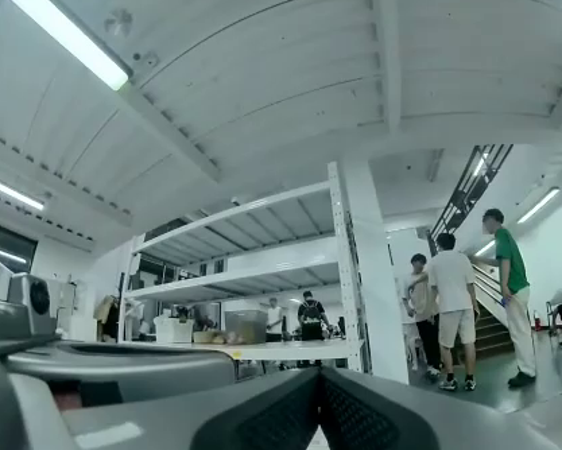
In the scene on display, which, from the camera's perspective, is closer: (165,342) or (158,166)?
(165,342)

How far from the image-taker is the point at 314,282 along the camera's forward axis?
1346 millimetres

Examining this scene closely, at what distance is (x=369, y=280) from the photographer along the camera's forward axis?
3.751ft

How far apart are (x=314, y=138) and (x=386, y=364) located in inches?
79.89

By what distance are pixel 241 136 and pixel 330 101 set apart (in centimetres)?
89.3

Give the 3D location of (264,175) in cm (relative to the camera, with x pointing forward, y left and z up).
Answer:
(212.8, 16.9, 49.9)

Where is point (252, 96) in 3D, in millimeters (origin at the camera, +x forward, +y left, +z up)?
(1672, 267, 1083)

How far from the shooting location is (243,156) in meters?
2.268

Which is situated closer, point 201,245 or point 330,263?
point 330,263

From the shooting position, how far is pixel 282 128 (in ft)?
6.387

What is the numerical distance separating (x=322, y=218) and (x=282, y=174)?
0.859m

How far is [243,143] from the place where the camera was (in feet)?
6.923

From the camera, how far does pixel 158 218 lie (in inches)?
115.87

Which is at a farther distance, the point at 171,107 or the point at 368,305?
the point at 171,107

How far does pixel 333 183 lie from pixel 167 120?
1710mm

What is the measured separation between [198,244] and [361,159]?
1.538 metres

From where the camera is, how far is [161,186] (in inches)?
104.95

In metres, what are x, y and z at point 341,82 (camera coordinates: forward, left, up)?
(1.503, -0.430, 1.176)

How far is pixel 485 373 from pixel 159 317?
3.588 meters

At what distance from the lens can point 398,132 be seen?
1.621m

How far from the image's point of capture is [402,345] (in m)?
0.881
